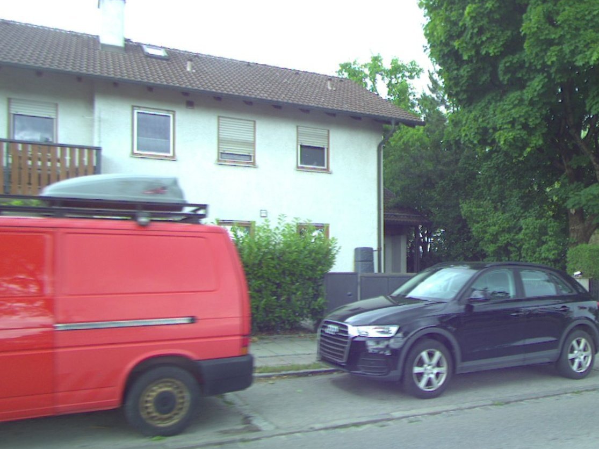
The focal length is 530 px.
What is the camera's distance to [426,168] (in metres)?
22.0

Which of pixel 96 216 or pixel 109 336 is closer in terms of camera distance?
pixel 109 336

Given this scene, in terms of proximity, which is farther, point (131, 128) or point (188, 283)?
point (131, 128)

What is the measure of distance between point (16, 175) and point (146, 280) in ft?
30.3

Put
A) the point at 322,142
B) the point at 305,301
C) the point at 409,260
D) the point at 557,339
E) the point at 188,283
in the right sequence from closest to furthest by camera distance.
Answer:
the point at 188,283, the point at 557,339, the point at 305,301, the point at 322,142, the point at 409,260

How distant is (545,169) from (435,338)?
645 inches

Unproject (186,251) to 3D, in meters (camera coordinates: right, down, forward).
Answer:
(-1.03, 0.24, 5.04)

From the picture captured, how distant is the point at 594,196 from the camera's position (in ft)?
43.9

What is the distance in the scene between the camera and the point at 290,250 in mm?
10560

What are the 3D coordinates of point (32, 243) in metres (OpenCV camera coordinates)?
(-2.17, 0.16, 4.60)

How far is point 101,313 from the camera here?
4630mm

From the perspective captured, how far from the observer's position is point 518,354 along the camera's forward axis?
6.48 m

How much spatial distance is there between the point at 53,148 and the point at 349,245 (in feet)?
27.2

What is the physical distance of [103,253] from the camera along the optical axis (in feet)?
15.7

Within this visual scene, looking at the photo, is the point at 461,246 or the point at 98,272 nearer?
the point at 98,272

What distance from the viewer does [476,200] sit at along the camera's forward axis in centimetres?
1888

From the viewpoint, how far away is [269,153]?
15.5 metres

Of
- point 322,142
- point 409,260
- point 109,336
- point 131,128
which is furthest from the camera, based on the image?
point 409,260

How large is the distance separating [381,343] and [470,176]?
49.3 ft

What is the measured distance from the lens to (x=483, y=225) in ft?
57.2

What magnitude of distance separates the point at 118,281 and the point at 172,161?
10.1 meters

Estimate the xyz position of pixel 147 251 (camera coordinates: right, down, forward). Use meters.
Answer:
(-1.34, 0.23, 4.90)

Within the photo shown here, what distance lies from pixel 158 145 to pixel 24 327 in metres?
10.6
